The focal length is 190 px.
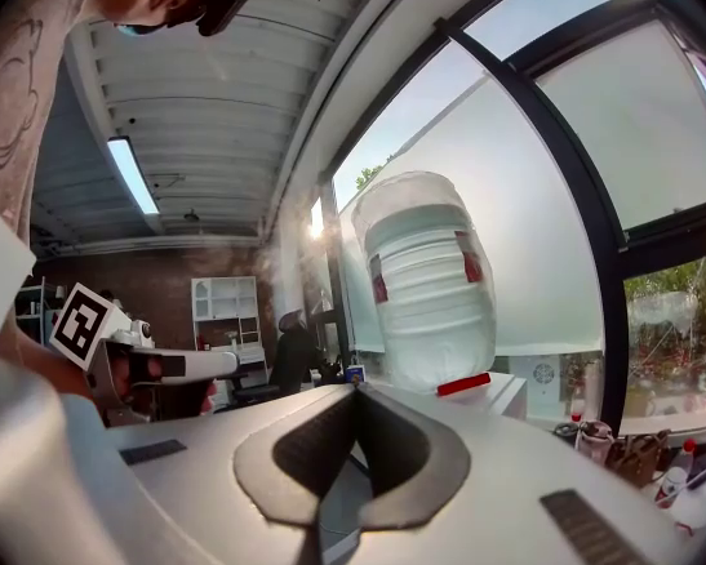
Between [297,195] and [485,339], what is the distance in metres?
2.485

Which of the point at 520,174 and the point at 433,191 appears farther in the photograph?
the point at 520,174

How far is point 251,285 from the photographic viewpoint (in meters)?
2.997

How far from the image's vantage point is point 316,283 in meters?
2.469

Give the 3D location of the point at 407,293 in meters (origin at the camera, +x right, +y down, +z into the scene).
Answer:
(0.097, 0.019, 0.341)

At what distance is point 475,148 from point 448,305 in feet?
2.752

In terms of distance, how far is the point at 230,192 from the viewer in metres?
2.315

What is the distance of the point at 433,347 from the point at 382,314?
0.122m

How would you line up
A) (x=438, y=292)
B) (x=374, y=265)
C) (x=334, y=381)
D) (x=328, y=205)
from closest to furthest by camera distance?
1. (x=438, y=292)
2. (x=374, y=265)
3. (x=334, y=381)
4. (x=328, y=205)

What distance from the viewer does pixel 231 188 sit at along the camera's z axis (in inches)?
88.58

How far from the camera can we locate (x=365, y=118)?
4.285 feet

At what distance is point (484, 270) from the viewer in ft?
1.092

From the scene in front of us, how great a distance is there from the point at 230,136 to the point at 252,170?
569 millimetres

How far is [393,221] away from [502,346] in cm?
72.2

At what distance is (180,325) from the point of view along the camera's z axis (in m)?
2.474

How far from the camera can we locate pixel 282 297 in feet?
8.452

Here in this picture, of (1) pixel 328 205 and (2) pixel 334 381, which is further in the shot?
(1) pixel 328 205

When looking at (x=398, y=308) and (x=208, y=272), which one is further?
(x=208, y=272)

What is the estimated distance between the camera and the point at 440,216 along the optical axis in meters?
0.334

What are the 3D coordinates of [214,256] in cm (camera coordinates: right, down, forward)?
(-234.9, -46.2, 293.4)

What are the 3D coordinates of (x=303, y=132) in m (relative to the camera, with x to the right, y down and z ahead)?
(-0.444, -1.354, 1.496)

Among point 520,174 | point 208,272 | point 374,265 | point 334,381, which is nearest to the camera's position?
point 374,265

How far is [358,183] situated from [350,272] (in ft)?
2.460
